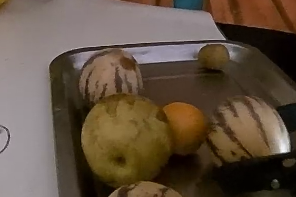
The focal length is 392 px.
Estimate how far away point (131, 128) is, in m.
0.198
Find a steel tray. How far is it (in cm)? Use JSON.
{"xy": [248, 72], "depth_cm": 36.7}
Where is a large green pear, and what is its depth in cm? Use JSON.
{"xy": [125, 140], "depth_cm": 19.7}
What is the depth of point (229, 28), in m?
0.877
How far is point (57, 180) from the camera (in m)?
0.227
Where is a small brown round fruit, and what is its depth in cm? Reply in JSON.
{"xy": [214, 56], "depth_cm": 35.5}
